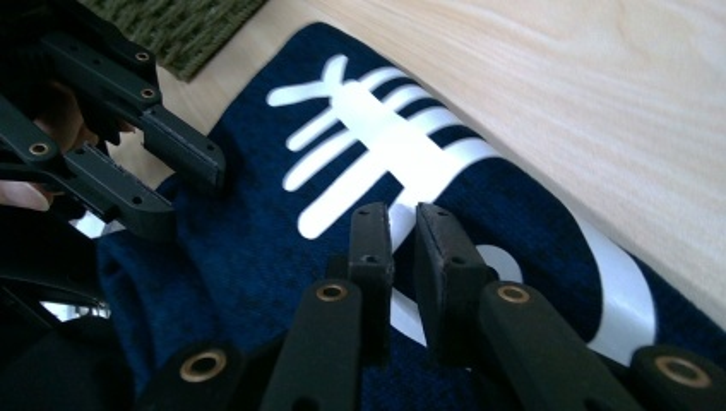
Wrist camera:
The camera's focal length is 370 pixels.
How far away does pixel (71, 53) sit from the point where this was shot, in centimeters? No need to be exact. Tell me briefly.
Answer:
Relative to the camera, pixel (71, 53) sits at a depth of 15 centimeters.
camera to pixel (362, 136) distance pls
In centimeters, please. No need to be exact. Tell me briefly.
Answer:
Pixel (362, 136) is at a depth of 16 centimeters.
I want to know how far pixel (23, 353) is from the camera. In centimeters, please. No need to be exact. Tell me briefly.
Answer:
Pixel (23, 353) appears at a camera distance of 29 centimeters.
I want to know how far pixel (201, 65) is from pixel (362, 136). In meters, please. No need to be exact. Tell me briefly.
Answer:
Pixel (362, 136) lies at a distance from pixel (201, 65) of about 0.19 meters.
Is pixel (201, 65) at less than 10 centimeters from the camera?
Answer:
No
